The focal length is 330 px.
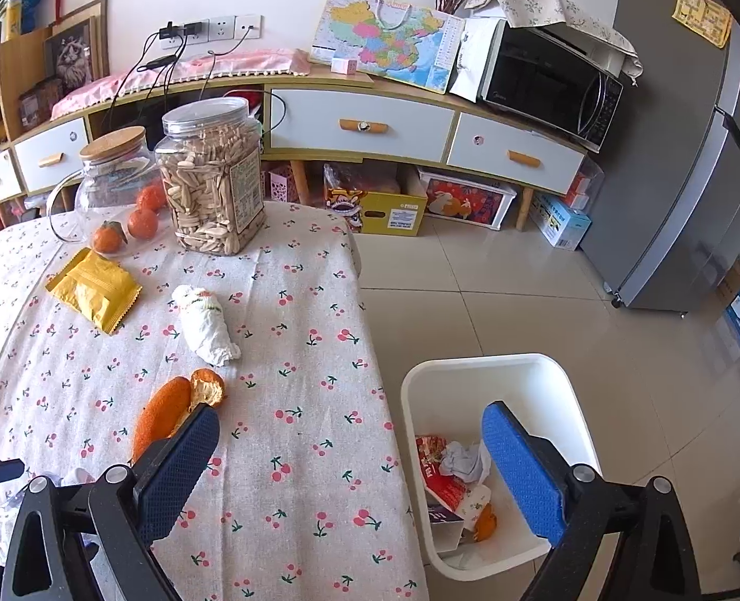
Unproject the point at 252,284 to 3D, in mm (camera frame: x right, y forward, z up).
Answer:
(-111, 294, 16)

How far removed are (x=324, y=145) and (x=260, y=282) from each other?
24.69 inches

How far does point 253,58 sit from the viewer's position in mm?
625

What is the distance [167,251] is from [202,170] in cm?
11.7

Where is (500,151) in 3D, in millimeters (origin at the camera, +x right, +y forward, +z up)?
(388, 834, 440)

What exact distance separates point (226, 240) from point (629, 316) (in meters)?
1.264

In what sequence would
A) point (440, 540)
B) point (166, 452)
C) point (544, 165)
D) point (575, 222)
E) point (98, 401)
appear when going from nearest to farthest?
point (166, 452) → point (98, 401) → point (440, 540) → point (544, 165) → point (575, 222)

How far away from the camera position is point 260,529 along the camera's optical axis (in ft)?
0.521

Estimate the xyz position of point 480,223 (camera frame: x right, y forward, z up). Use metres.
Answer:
(0.383, 1.065, 0.270)

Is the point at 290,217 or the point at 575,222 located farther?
the point at 575,222

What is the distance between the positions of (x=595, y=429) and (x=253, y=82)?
117.1cm

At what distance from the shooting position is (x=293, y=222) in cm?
37.0

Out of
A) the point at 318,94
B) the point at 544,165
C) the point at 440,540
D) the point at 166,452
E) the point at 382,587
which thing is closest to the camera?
the point at 166,452

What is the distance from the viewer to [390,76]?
2.594 feet

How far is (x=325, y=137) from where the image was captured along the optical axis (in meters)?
0.769

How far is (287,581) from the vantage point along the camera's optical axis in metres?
0.138

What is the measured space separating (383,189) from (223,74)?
57.6cm

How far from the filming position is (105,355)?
21.5 cm

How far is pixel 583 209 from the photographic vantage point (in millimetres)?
1028

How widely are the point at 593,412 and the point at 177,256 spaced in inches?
34.79

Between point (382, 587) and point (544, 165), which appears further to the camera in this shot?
point (544, 165)

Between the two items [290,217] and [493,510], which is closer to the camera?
[290,217]

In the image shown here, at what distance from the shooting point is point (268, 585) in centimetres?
13.3
